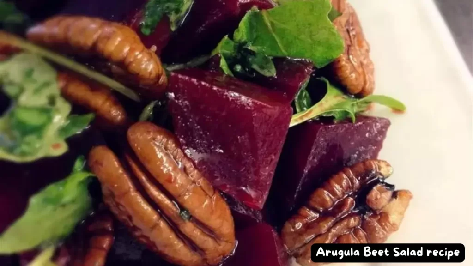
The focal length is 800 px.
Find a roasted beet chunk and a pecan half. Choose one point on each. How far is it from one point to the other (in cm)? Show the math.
Roasted beet chunk: at (230, 130), depth ≈ 15.6 cm
Pecan half: at (165, 198), depth ≈ 14.8 cm
Difference in the image plane ≈ 1.8 cm
Depth difference = 15.6 − 14.8 = 0.8 cm
Straight-line distance = √(difference in the image plane² + depth difference²) = √(1.8² + 0.8²) = 2.0 cm
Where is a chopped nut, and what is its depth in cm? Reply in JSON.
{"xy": [104, 48], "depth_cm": 14.2}
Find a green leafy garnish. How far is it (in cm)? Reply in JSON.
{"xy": [342, 105], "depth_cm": 18.3}
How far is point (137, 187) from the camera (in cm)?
14.7
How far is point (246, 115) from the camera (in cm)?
15.4
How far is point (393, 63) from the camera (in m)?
0.21
